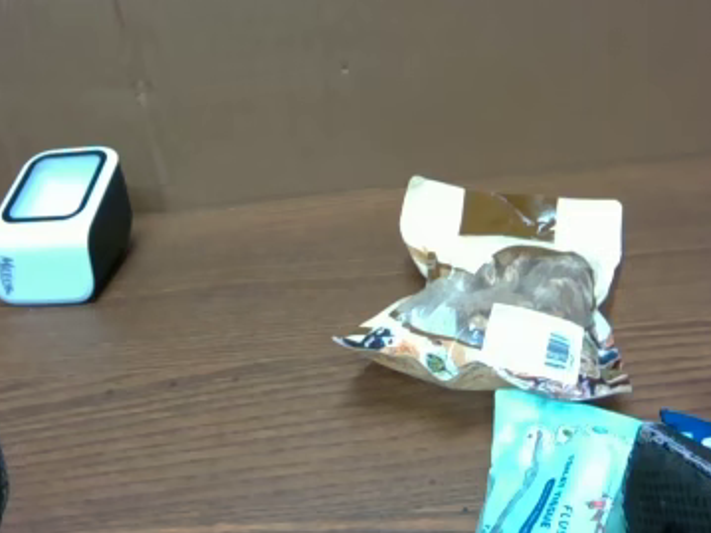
On the wrist cam picture, the teal packet is away from where the fingers aim, vertically, by 13.3 cm down.
Only counting the approach direction, the white label at <535, 339> is forward of the fingertip plane by 21.6 cm.
Compared with the fingertips, the teal packet sits off to the side by 9.1 cm right.
The approach depth from the fingertips to the teal packet is about 10.4 cm.
The side of the gripper that the white label at <535, 339> is on is the right.
